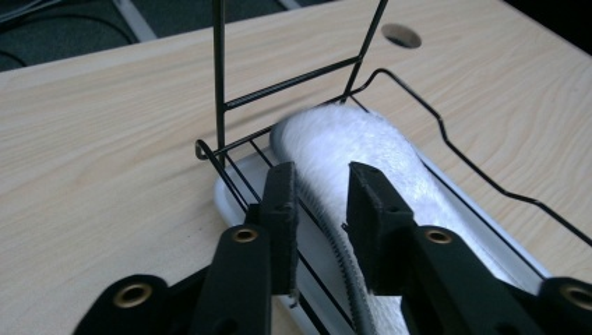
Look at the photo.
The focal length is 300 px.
* **depth to the white tray at 222,196:** 16.7 centimeters
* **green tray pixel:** not in frame
